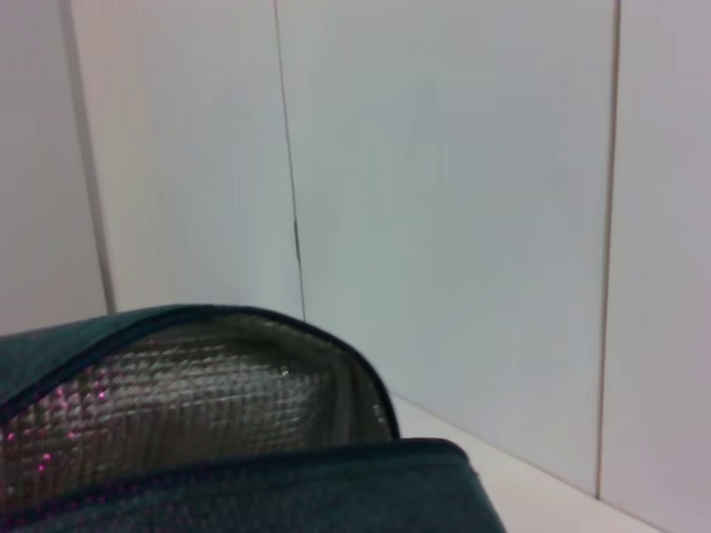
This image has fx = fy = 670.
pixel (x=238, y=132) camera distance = 0.803 m
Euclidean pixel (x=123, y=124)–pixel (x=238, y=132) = 0.415 m
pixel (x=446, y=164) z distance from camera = 0.543 m
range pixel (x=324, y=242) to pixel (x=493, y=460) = 0.281 m
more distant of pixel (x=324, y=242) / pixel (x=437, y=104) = pixel (x=324, y=242)
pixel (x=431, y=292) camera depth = 0.592 m
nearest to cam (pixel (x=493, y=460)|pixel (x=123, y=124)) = pixel (x=493, y=460)
